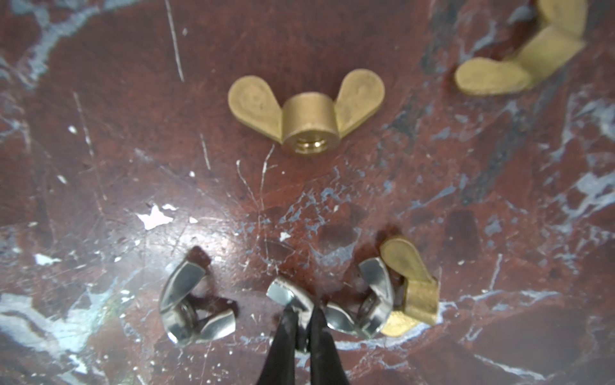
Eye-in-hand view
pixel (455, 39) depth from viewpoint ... 0.072 meters
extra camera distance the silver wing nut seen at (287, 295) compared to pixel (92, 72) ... 0.027 meters
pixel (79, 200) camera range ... 0.082 meters
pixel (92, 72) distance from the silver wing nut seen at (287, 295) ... 0.103 meters
